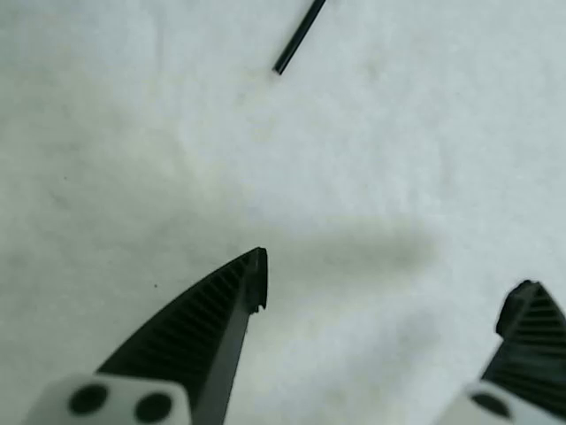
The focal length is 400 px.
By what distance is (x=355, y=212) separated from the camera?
148 mm

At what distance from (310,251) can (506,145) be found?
0.266 feet

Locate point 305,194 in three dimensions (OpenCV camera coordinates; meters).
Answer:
(0.010, -0.004, 0.148)

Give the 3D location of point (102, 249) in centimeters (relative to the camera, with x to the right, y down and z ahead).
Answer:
(-6.5, 1.6, 14.9)

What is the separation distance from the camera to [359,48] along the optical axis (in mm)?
147

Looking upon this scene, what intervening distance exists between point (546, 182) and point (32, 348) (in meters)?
0.199

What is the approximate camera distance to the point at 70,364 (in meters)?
0.150

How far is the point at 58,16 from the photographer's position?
14.7 cm

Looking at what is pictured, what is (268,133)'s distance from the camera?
0.148 metres

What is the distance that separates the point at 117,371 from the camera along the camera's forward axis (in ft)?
0.258

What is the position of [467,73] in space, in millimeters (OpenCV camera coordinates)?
(69, -48, 147)

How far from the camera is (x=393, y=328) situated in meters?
0.148

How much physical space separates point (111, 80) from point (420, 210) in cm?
12.3

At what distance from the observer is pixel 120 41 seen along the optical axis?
0.485ft

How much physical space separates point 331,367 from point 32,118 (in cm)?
14.4

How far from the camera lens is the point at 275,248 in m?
0.148

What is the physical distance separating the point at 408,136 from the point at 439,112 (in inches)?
0.57
